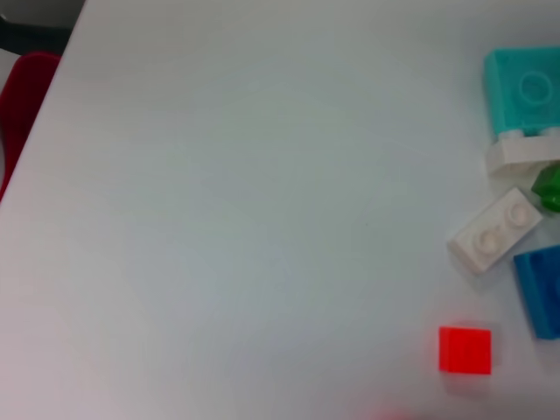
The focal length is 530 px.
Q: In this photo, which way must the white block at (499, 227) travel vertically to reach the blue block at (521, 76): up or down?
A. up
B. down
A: A.
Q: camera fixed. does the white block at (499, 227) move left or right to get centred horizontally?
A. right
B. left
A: B.
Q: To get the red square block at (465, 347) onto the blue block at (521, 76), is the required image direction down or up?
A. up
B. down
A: A.
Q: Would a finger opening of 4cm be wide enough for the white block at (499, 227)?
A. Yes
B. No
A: A.
